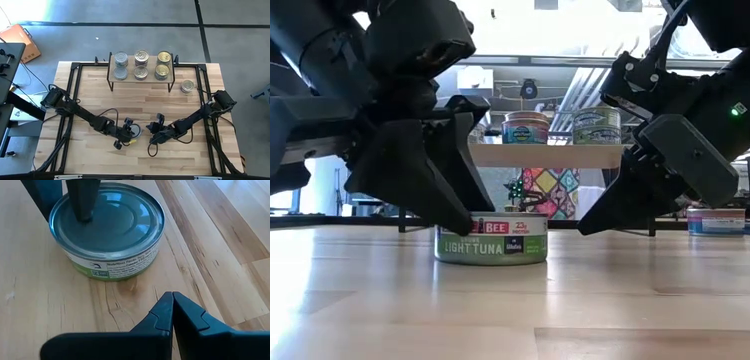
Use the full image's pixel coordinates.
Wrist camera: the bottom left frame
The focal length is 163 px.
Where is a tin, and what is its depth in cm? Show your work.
Pixel: (108, 230)
Edge pixels: (60, 246), (163, 215)
Size in pixels = √((163 − 60)² + (246 − 215)²) = 108 px
Actual size ≈ 8.6 cm
Distance = focal length × actual size ÷ size in pixels = 163 × 8.6 ÷ 108 = 13.0 cm
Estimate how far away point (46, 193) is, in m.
0.126
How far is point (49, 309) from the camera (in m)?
0.115
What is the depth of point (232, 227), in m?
0.188
